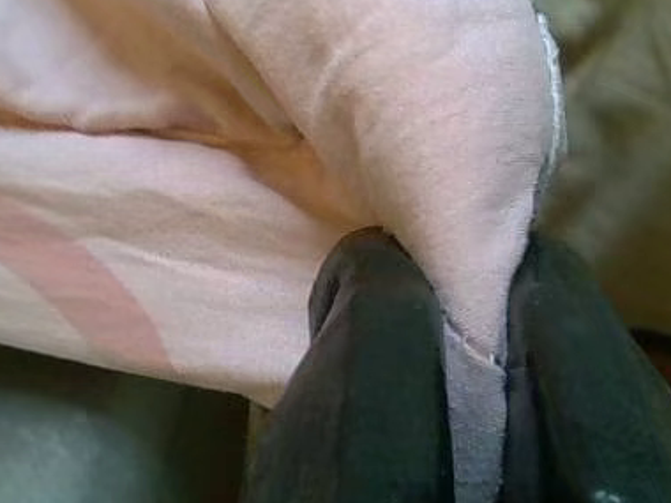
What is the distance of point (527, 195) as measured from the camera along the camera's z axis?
80mm

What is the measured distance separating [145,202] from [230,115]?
0.02 meters

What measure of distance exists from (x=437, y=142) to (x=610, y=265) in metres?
0.16

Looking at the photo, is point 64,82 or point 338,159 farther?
point 64,82

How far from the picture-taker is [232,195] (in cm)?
13.2

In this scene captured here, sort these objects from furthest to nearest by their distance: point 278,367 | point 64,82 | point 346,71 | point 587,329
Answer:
point 64,82, point 278,367, point 346,71, point 587,329

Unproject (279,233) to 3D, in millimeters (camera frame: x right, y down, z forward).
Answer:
(-10, -3, 129)

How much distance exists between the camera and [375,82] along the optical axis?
0.09m

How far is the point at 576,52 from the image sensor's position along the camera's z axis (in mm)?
190

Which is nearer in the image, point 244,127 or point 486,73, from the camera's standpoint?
point 486,73

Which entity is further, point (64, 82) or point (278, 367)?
point (64, 82)

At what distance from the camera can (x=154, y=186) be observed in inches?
5.46

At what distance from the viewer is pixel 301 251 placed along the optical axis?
0.13 m

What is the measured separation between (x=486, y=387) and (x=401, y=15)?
47mm

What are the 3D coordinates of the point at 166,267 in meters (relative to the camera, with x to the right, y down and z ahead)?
(-0.033, 0.003, 0.145)

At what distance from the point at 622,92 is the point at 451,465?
15.9 centimetres

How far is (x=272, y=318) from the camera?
12.9cm

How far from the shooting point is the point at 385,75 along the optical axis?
0.09 meters

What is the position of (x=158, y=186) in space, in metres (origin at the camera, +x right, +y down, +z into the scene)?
(-0.034, -0.013, 0.139)

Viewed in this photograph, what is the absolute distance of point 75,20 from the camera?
155 millimetres

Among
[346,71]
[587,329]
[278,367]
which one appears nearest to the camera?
[587,329]

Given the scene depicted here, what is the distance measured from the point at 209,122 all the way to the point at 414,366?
0.09m

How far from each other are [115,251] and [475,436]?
100 millimetres
